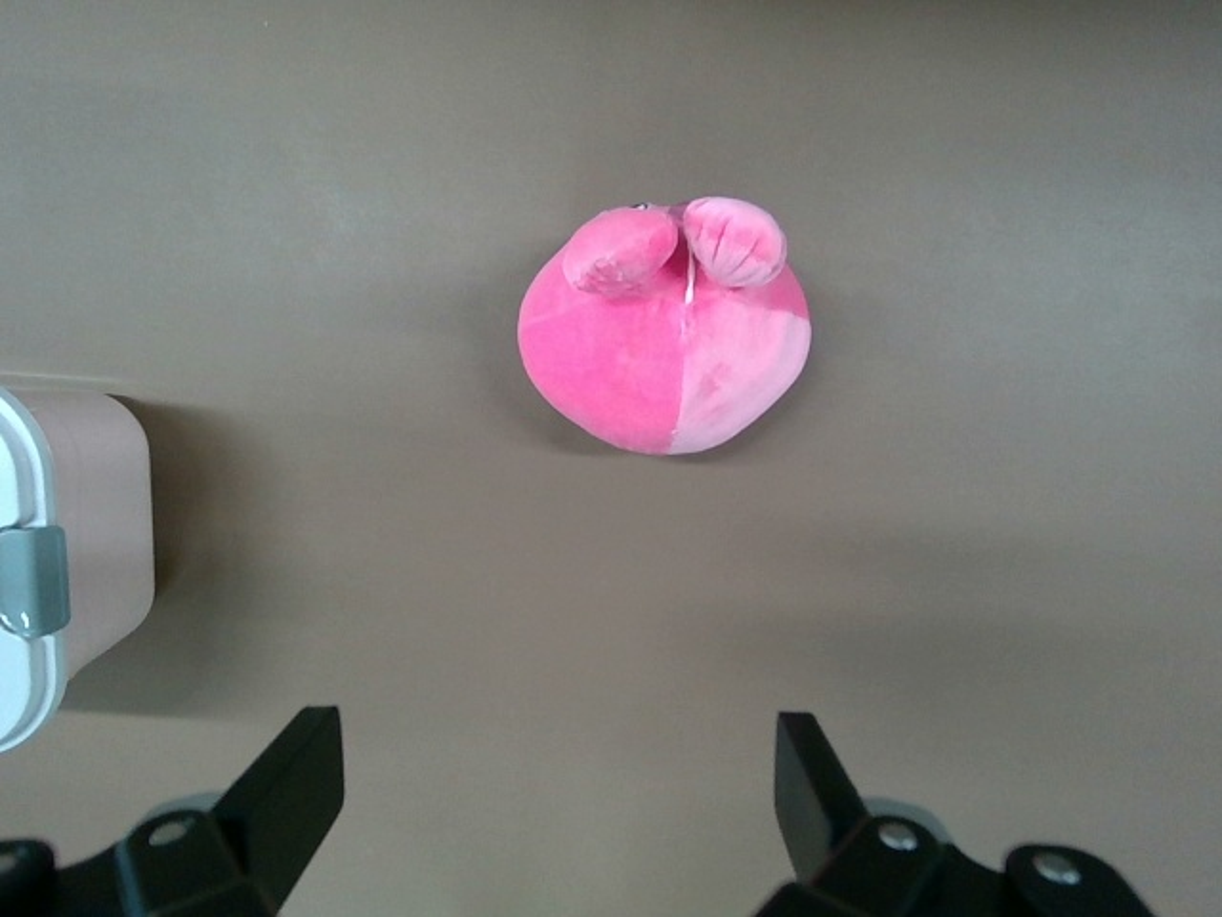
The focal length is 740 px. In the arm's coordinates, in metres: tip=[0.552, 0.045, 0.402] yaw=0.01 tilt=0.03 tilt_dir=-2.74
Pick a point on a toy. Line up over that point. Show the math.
Toy: at (663, 325)
Where the gripper would land: (613, 472)
Offset right in the picture ≈ 0.032 m
Offset up in the picture ≈ 0.101 m
Picture right, in the arm's axes = (cos(yaw), sin(yaw)) = (cos(0.01), sin(0.01)) = (1.000, 0.010)
Picture up, in the arm's axes = (-sin(yaw), cos(yaw)) = (-0.010, 1.000)
Move = offset right * picture right + offset up * picture up = 0.032 * (1.000, 0.010) + 0.101 * (-0.010, 1.000) = (0.031, 0.101) m
New position = tip + move = (0.552, 0.045) + (0.031, 0.101) = (0.583, 0.146) m
Distance to move = sqrt(0.031^2 + 0.101^2) = 0.106 m
Lined up before the move (within 0.02 m)? 0.106 >= 0.02, so no
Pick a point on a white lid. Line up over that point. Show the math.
White lid: at (31, 660)
Where the gripper would land: (613, 472)
Offset right in the picture ≈ -0.343 m
Offset up in the picture ≈ -0.089 m
Picture right, in the arm's axes = (cos(yaw), sin(yaw)) = (cos(0.01), sin(0.01)) = (1.000, 0.010)
Picture up, in the arm's axes = (-sin(yaw), cos(yaw)) = (-0.010, 1.000)
Move = offset right * picture right + offset up * picture up = -0.343 * (1.000, 0.010) + (-0.089) * (-0.010, 1.000) = (-0.342, -0.092) m
New position = tip + move = (0.552, 0.045) + (-0.342, -0.092) = (0.210, -0.047) m
Distance to move = sqrt((-0.342)^2 + (-0.092)^2) = 0.354 m
Lined up before the move (within 0.02 m)? 0.354 >= 0.02, so no
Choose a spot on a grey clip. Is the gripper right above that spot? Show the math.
Grey clip: at (35, 610)
Where the gripper would land: (613, 472)
Offset right in the picture ≈ -0.333 m
Offset up in the picture ≈ -0.057 m
Picture right, in the arm's axes = (cos(yaw), sin(yaw)) = (cos(0.01), sin(0.01)) = (1.000, 0.010)
Picture up, in the arm's axes = (-sin(yaw), cos(yaw)) = (-0.010, 1.000)
Move = offset right * picture right + offset up * picture up = -0.333 * (1.000, 0.010) + (-0.057) * (-0.010, 1.000) = (-0.332, -0.060) m
New position = tip + move = (0.552, 0.045) + (-0.332, -0.060) = (0.220, -0.015) m
Distance to move = sqrt((-0.332)^2 + (-0.060)^2) = 0.337 m
Lined up (within 0.02 m)? 0.337 >= 0.02, so no
